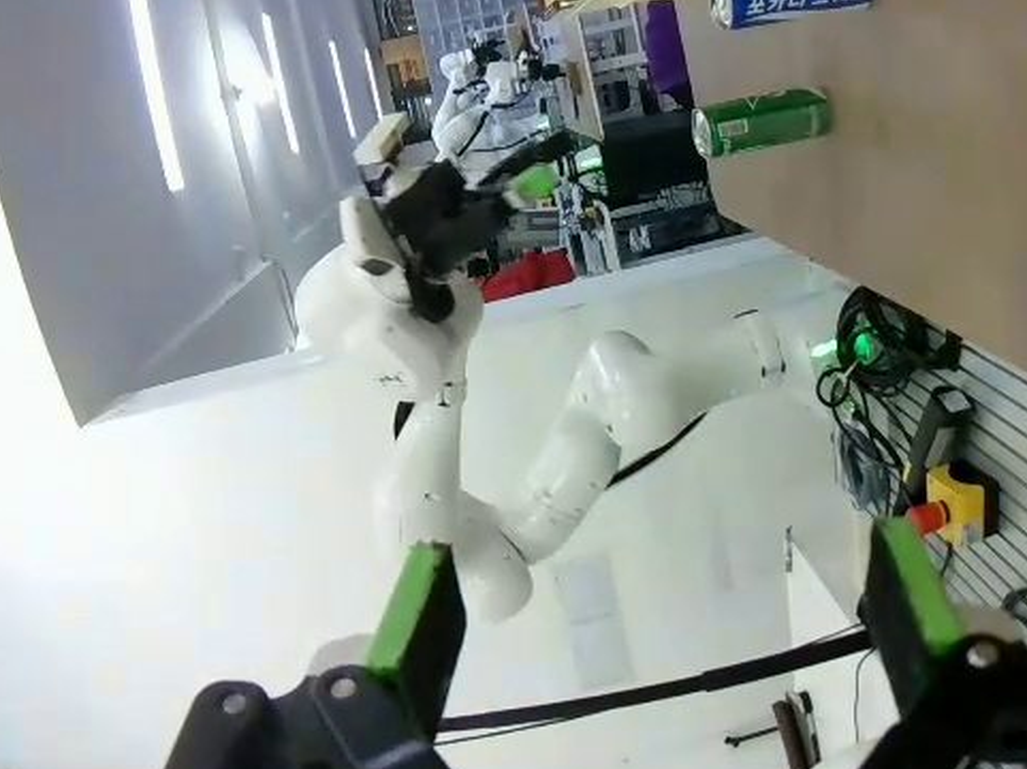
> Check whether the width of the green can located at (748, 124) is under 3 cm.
No.
